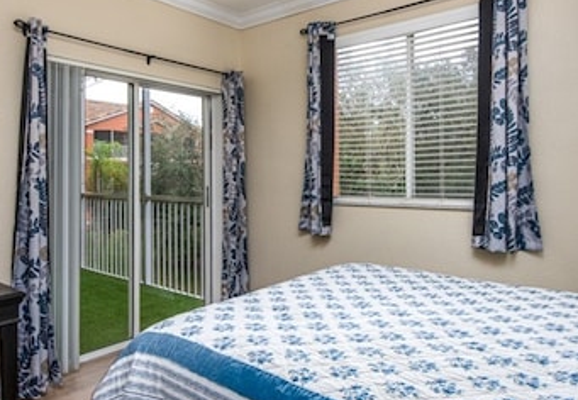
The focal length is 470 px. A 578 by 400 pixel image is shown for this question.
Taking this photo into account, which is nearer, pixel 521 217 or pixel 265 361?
pixel 265 361

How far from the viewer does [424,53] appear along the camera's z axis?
10.0 feet

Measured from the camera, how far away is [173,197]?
12.2 ft

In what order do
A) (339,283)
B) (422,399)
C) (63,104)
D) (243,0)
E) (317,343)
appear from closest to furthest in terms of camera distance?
1. (422,399)
2. (317,343)
3. (339,283)
4. (63,104)
5. (243,0)

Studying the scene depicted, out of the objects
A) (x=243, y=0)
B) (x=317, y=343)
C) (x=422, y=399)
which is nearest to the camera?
(x=422, y=399)

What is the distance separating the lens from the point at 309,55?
11.3ft

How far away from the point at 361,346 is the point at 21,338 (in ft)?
6.71

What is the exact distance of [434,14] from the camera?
2.97 m

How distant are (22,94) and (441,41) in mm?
2573

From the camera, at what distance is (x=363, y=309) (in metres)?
1.93

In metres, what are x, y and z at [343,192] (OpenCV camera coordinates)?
(0.40, -0.07, 3.48)

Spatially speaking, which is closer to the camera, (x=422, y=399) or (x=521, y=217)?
(x=422, y=399)

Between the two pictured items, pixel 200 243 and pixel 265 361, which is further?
pixel 200 243

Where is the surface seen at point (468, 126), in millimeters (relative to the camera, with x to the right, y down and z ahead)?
(1111, -466, 2918)

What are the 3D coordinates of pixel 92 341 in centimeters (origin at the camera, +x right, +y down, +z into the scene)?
(-140, 100, 332)

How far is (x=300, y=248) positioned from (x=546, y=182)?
1.77 meters

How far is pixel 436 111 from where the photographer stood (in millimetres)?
3044

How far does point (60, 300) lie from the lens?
296 cm

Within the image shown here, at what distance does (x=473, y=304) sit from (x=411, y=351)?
667mm

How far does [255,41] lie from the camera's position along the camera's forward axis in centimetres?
390

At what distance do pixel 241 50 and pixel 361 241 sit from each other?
6.43 ft

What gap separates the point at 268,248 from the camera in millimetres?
3889

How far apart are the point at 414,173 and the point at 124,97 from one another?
2.11 metres
